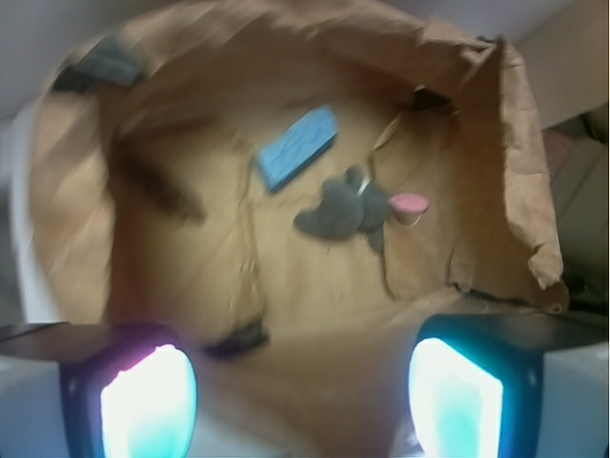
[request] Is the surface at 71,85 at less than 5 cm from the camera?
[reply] No.
